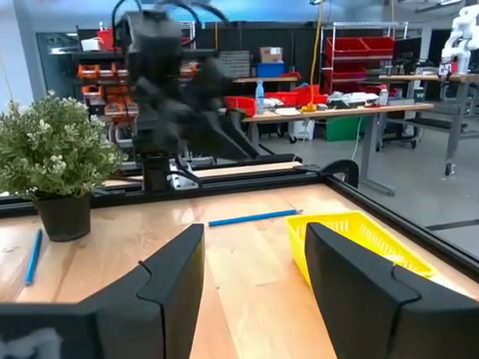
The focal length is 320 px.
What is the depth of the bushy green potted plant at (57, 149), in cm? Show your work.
Actual size ~ 15.0 cm
Edges: (22, 196), (86, 112)
Size in the image = sqrt((86 - 22)**2 + (196 - 112)**2) = 106 px
Depth = focal length * actual size / size in the image = 320 * 15.0 / 106 = 45.3 cm
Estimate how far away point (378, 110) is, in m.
2.571
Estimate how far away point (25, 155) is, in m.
0.438
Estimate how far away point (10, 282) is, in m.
0.413
